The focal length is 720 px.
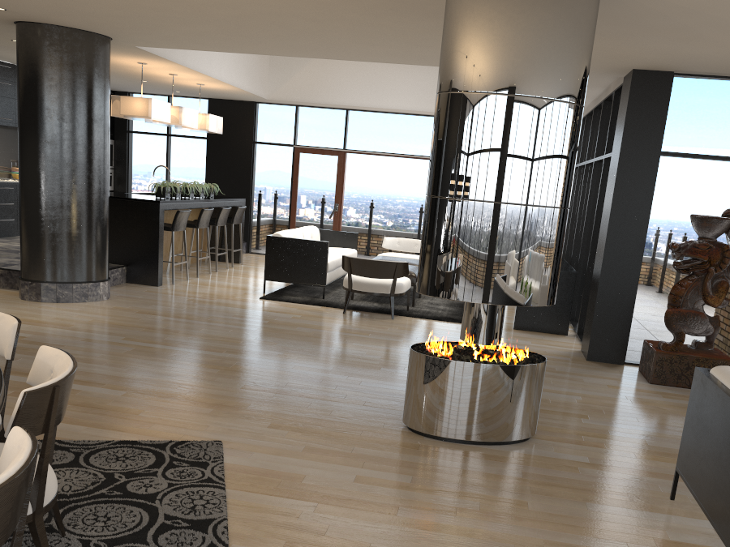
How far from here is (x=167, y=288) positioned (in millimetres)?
8994

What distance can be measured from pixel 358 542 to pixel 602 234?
4972mm

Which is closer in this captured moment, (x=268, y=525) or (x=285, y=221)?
(x=268, y=525)

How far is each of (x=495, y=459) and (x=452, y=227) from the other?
1.40m

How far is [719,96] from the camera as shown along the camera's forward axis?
21.8ft

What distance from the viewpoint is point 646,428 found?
5002 mm

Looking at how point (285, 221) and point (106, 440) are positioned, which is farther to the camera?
point (285, 221)

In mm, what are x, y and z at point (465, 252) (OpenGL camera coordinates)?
(587, 121, -4216)

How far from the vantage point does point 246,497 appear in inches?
133

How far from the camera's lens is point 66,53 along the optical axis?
7.30 m

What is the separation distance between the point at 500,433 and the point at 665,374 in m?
2.63

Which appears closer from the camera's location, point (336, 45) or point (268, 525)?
point (268, 525)

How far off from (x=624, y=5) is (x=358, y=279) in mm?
4465

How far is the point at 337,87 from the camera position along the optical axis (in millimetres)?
12411

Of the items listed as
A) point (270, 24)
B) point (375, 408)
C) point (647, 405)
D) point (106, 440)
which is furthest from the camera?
point (270, 24)

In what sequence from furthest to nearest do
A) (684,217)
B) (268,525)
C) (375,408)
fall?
(684,217), (375,408), (268,525)

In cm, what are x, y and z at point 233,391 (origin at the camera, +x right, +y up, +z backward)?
(-93, -84, -503)

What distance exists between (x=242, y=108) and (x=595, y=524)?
11.2 metres

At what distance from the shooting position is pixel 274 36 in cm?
675

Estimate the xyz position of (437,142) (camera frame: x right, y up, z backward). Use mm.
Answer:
(426, 764, -4283)

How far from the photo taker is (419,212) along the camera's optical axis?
14821mm

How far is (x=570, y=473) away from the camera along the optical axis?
13.2ft

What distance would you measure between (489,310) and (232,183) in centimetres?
979
